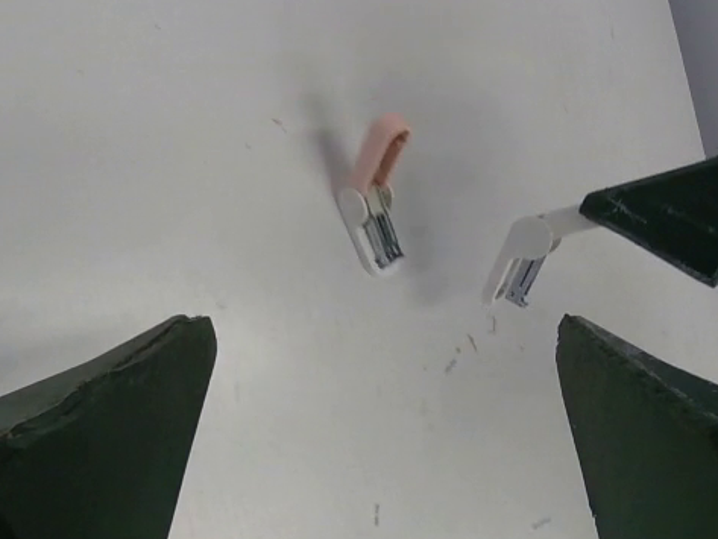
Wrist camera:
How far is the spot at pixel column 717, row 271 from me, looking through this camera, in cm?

28.3

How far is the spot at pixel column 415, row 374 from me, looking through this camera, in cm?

41.4

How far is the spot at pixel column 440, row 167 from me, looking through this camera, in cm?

45.4

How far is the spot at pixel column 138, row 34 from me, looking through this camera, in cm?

33.0

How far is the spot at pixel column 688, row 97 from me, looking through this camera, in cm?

72.7

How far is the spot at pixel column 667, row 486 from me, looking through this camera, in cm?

8.7

